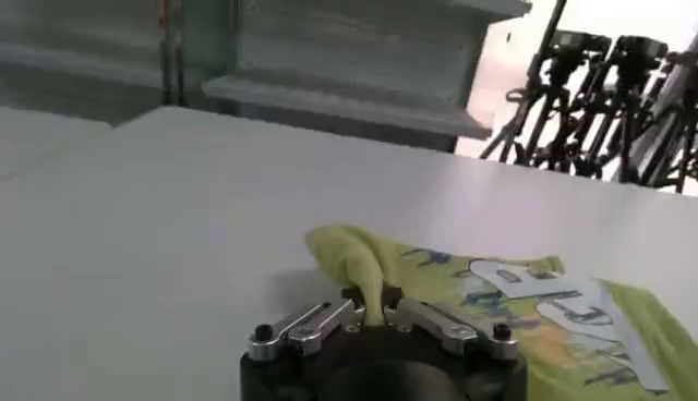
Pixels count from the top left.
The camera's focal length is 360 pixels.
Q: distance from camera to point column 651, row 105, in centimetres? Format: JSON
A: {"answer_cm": 145.2}
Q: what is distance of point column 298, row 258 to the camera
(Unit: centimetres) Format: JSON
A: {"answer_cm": 29.4}
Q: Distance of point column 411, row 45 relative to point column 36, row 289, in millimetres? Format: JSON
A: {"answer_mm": 1371}
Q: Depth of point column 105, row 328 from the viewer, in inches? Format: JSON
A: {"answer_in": 8.0}
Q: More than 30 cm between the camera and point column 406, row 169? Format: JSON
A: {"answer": true}
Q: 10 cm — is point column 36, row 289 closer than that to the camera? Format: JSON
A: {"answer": false}
